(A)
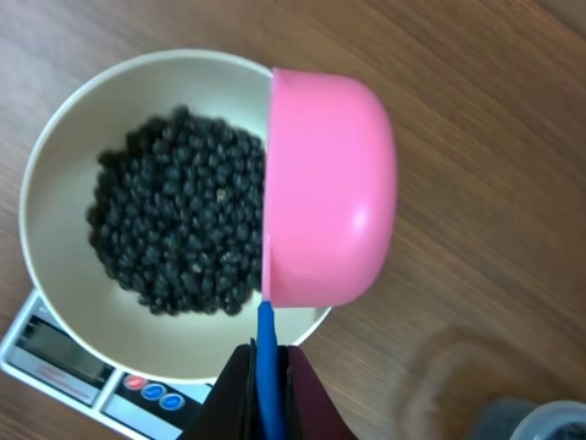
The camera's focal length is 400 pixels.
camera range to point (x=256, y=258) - 25 centimetres.
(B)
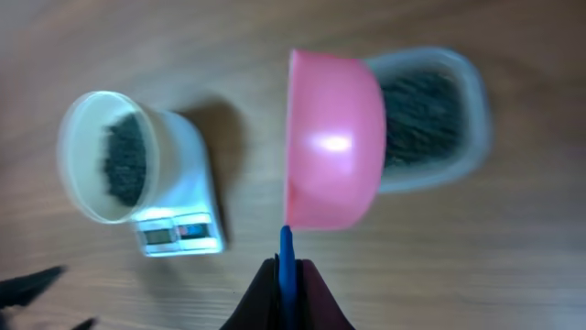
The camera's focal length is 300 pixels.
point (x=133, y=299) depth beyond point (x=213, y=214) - 11 centimetres.
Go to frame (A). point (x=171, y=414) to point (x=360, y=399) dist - 15 centimetres.
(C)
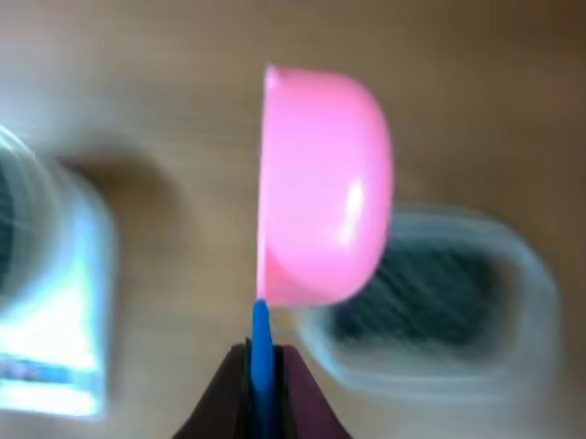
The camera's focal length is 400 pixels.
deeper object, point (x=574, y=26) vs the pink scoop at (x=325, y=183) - Point (x=574, y=26).
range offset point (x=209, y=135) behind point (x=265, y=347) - 26 centimetres.
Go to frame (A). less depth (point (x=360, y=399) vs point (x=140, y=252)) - Point (x=140, y=252).
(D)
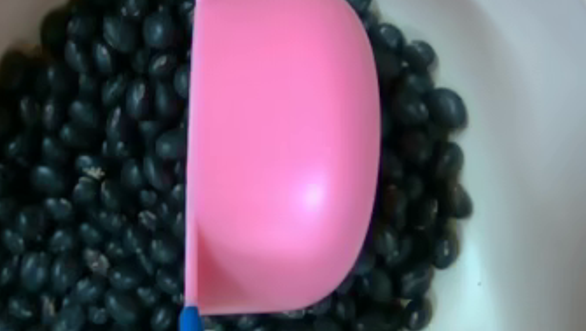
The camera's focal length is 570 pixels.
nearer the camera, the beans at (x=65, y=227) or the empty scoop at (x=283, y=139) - The empty scoop.
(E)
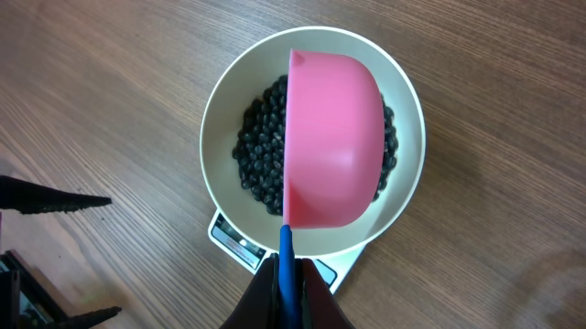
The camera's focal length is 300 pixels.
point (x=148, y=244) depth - 39 centimetres.
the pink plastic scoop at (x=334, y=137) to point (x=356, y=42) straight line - 13 centimetres.
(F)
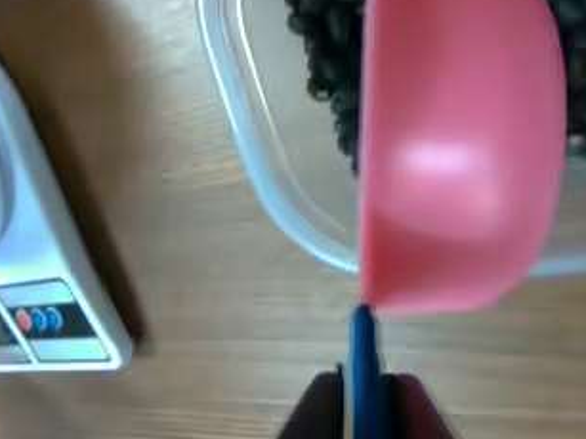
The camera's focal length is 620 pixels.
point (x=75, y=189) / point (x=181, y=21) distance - 12 centimetres.
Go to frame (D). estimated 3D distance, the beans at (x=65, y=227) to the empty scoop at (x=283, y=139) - 8 centimetres.
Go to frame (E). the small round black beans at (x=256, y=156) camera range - 27 centimetres.
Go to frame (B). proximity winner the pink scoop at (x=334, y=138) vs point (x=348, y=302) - The pink scoop at (x=334, y=138).
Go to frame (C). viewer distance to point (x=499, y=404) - 35 centimetres.
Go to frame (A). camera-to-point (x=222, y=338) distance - 24 centimetres.
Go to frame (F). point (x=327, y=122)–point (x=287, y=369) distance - 16 centimetres.
